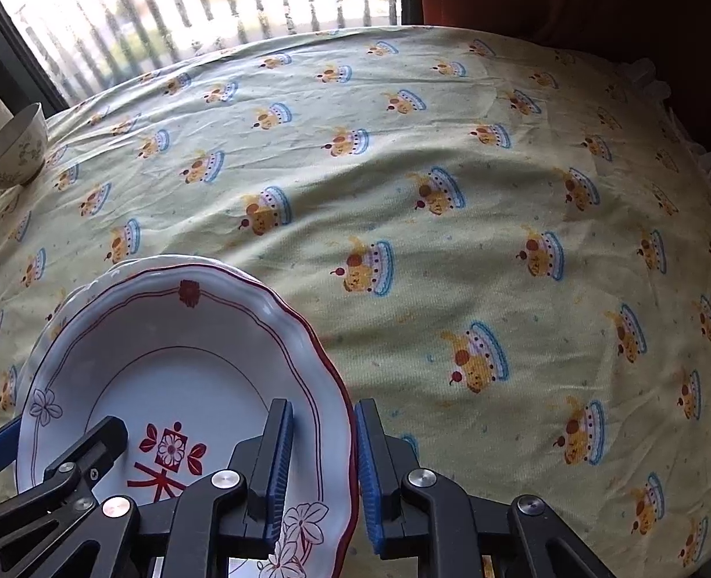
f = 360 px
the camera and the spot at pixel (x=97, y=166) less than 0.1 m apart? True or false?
false

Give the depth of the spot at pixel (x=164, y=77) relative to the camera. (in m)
0.349 m from the camera.

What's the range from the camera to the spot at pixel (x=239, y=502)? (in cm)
Looks like 7.0 cm.

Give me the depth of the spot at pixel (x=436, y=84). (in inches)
I'd estimate 11.8 in.

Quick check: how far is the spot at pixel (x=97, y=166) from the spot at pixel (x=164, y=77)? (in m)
Roughly 0.160 m.

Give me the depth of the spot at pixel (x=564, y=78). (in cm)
Maybe 31.2 cm.

